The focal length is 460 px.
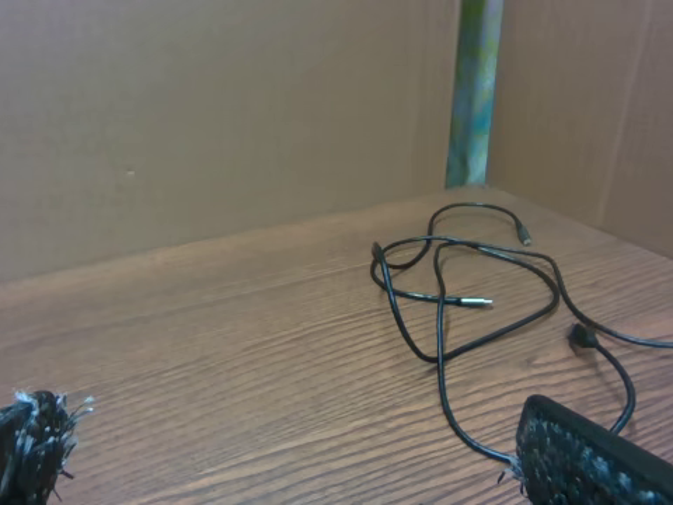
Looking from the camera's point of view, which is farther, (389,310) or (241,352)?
(389,310)

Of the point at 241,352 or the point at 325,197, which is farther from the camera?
the point at 325,197

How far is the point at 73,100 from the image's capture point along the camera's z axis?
1.626ft

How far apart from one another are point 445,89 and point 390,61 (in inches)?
4.04

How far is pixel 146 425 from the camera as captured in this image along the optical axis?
0.329m

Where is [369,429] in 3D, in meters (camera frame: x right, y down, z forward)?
(0.023, 0.125, 0.324)

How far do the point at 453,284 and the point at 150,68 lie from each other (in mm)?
424

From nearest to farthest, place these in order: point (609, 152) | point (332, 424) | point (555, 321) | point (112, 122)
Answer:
point (332, 424), point (555, 321), point (112, 122), point (609, 152)

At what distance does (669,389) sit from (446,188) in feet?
1.509

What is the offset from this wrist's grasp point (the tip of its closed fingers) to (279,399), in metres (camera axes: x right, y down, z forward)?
(-0.036, 0.079, 0.257)

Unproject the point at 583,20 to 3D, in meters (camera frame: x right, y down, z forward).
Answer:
(0.296, -0.279, 0.567)

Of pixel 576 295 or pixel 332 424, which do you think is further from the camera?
pixel 576 295

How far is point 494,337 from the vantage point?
410 millimetres

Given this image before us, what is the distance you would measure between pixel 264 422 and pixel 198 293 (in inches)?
8.19

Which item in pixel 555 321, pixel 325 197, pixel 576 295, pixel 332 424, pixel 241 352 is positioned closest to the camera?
pixel 332 424

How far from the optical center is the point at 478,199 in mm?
713

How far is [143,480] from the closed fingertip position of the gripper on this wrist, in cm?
25.5

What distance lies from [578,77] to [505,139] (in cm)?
14.8

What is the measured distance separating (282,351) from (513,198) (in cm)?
47.3

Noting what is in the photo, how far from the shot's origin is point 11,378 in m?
0.379

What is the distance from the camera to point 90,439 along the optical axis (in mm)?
318

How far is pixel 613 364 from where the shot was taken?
1.230 feet

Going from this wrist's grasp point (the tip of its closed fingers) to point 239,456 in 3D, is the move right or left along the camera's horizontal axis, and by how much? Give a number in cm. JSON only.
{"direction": "left", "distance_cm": 5.8}

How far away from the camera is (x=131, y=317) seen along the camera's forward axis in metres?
0.457

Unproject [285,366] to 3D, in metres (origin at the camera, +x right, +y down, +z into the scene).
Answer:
(-0.044, 0.097, 0.384)

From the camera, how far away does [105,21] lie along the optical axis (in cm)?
47.9

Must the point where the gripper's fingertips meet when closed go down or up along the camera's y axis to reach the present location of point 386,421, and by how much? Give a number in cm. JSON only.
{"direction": "down", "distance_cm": 8.7}
